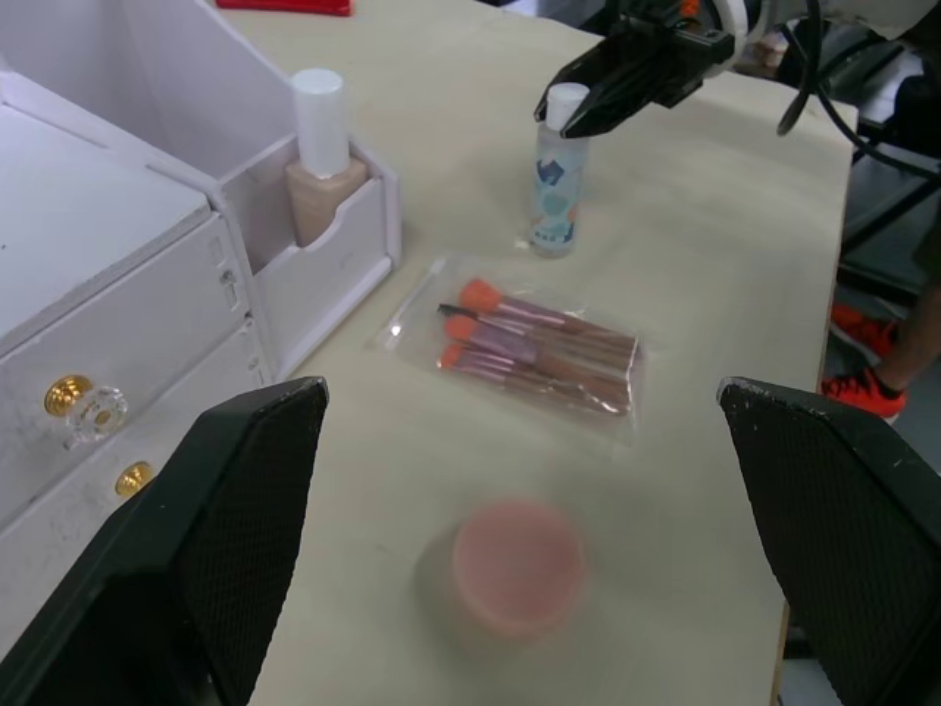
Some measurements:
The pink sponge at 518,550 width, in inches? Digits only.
2.1
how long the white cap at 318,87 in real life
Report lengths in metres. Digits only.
0.050
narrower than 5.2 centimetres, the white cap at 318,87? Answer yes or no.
Yes
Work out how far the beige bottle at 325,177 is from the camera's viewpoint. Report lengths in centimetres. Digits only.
29.5
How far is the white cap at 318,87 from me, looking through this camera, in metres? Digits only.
0.269
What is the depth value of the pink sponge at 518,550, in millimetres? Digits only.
241
